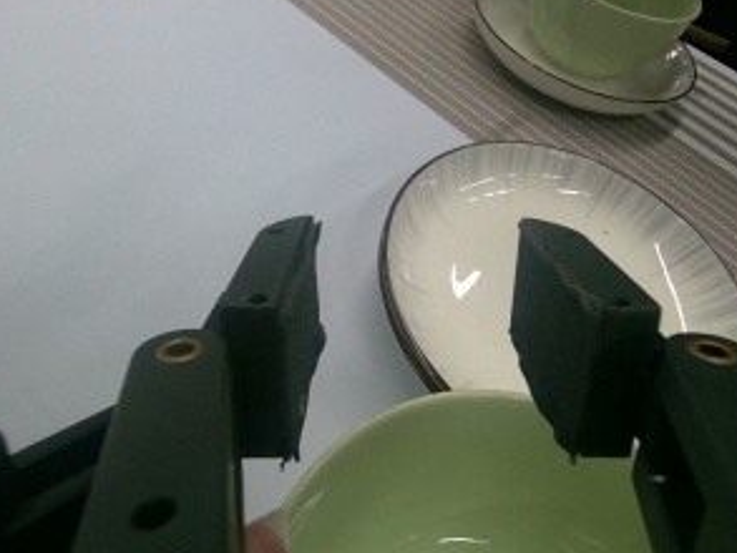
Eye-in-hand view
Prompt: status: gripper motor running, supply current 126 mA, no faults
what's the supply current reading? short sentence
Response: The supply current is 126 mA.

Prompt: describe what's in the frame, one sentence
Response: A dark gripper's two jaws are open over a light green bowl, with white dark-rimmed plates beside it and a green cup on a saucer on a striped cloth behind.

Prompt: Let me know the depth of the plate at (476,312). Answer in m. Number only.
Response: 0.256

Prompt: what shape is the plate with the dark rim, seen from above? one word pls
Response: Round

Prompt: dist the plate at (476,312) to the bowl at (479,498) in m? Number only.
Response: 0.111

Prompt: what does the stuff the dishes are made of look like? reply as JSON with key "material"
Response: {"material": "ceramic"}

